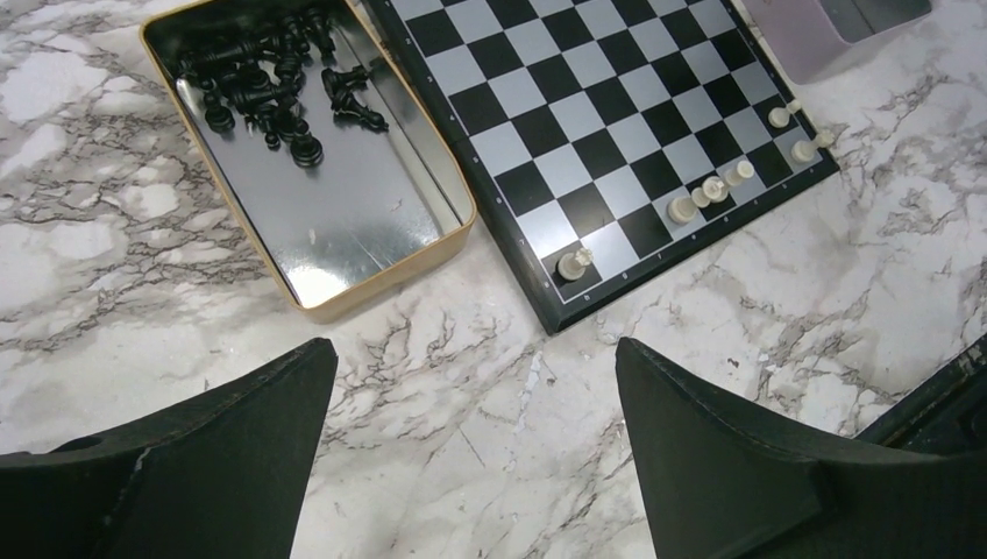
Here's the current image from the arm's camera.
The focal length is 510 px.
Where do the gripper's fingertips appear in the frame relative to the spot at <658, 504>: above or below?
above
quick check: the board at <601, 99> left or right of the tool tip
right
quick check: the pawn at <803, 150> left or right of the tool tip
right
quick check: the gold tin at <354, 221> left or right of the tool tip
left
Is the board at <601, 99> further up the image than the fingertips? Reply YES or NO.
YES
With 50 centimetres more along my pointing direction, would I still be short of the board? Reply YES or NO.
NO
